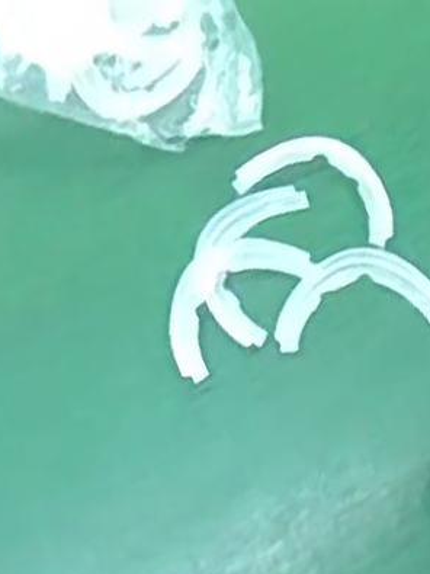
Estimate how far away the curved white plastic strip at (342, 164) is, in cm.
41.5
